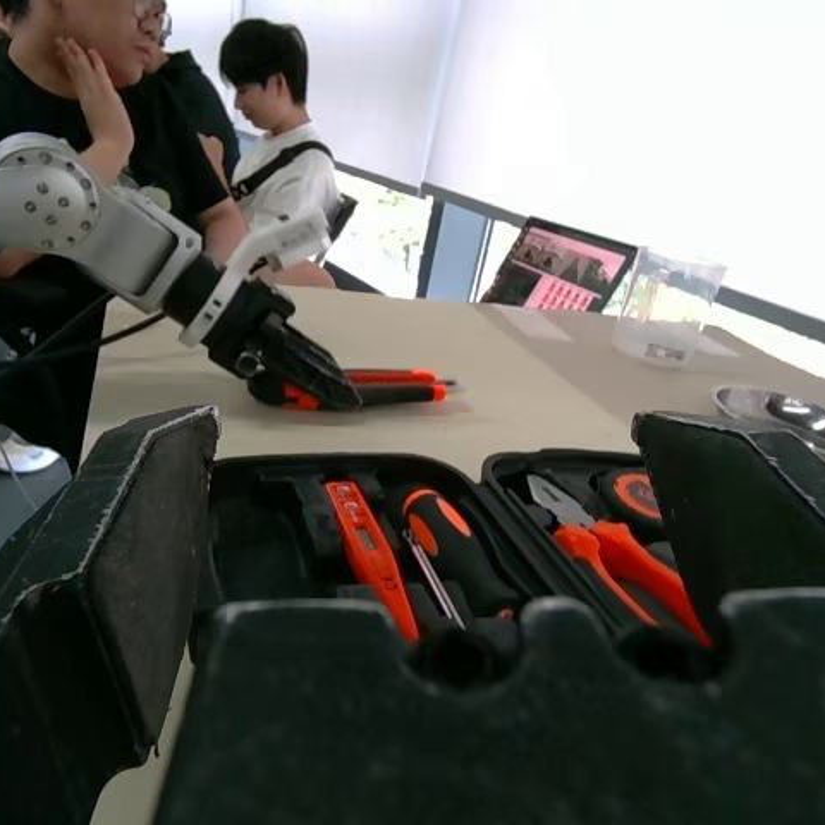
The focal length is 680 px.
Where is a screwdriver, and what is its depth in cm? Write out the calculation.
Pixel: (435, 523)
Opposite edges: (438, 571), (480, 541)
Apparent span = √((480 − 438)² + (571 − 541)²) = 52 px
True span ≈ 2.4 cm
Distance = focal length × true span / apparent span = 680 × 2.4 / 52 = 31.4 cm
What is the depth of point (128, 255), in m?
0.390
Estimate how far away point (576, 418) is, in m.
0.560
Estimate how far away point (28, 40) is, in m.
0.882
